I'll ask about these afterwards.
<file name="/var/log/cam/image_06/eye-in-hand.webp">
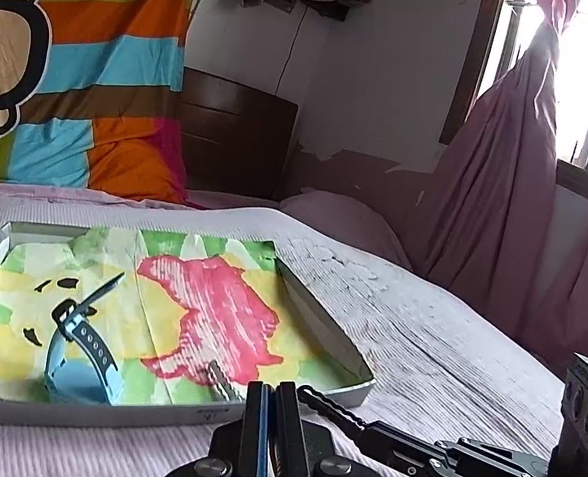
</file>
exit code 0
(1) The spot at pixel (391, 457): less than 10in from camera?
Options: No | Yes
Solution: Yes
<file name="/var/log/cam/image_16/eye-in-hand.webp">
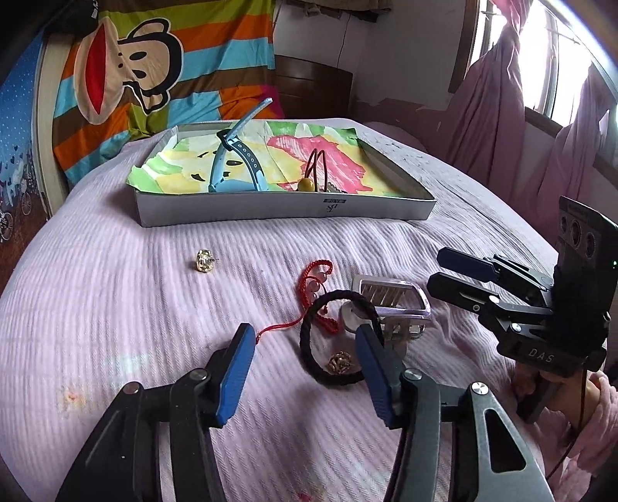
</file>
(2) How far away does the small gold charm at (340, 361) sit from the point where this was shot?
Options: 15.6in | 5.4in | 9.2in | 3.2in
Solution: 5.4in
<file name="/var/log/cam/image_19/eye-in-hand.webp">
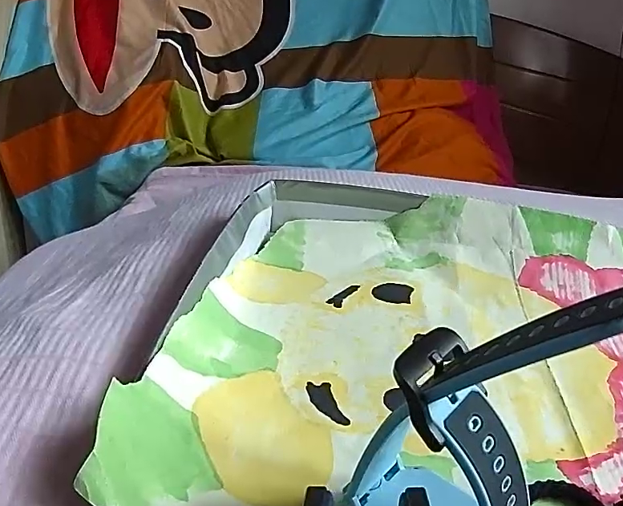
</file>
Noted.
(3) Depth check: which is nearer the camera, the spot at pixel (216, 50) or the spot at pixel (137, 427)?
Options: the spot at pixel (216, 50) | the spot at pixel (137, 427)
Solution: the spot at pixel (137, 427)
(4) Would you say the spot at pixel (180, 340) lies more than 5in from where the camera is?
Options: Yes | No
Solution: Yes
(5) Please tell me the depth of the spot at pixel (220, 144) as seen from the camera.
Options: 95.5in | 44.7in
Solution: 44.7in
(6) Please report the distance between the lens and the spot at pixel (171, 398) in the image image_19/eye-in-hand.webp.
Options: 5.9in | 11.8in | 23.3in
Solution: 5.9in
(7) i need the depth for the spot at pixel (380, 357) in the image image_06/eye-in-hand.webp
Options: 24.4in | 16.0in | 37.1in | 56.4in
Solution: 16.0in
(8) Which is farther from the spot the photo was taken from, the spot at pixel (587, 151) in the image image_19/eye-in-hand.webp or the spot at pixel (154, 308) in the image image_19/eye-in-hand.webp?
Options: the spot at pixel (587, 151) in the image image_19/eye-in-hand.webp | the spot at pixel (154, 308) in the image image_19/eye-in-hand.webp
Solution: the spot at pixel (587, 151) in the image image_19/eye-in-hand.webp
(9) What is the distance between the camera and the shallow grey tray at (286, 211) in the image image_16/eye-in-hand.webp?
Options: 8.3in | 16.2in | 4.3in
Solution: 8.3in
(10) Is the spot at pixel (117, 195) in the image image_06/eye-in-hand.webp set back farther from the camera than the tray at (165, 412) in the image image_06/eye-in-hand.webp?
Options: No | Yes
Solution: Yes
